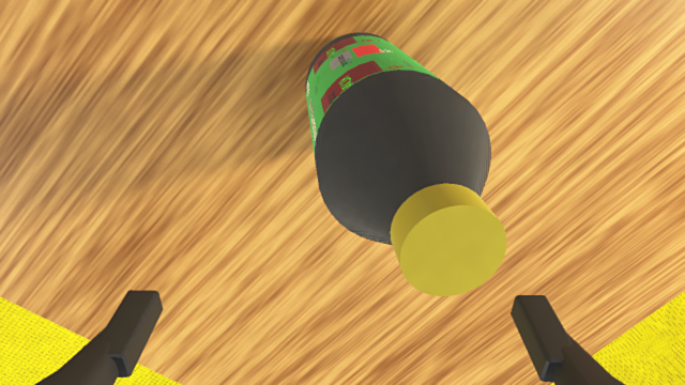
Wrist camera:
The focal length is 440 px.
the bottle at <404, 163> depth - 139 mm.
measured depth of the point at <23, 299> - 333 mm.
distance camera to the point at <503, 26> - 280 mm.
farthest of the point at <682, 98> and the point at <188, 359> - The point at <188, 359>.
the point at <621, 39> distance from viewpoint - 292 mm.
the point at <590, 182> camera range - 340 mm.
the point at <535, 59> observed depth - 292 mm.
